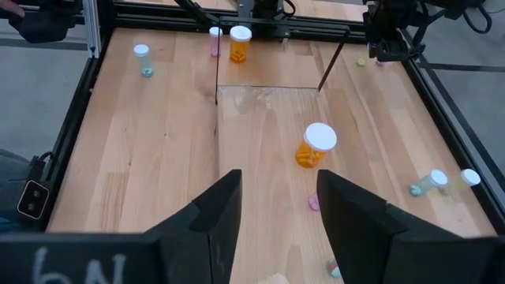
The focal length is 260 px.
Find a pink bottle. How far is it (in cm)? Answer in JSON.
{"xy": [215, 31], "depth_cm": 53.7}
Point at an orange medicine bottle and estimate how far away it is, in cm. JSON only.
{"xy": [318, 143], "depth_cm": 35.6}
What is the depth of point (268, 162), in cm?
40.4
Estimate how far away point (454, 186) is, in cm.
44.7
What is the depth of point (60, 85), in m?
1.436
